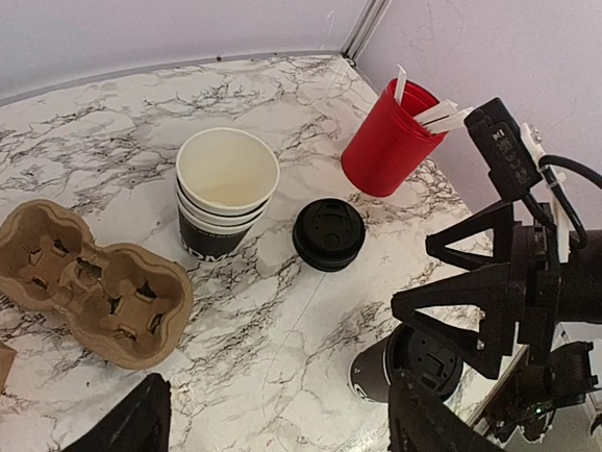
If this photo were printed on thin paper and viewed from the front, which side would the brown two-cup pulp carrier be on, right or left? Left
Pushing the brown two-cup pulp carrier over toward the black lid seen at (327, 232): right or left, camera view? Right
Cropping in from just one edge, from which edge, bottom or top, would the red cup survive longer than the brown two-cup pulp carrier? Bottom
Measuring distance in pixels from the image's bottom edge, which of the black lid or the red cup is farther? The red cup
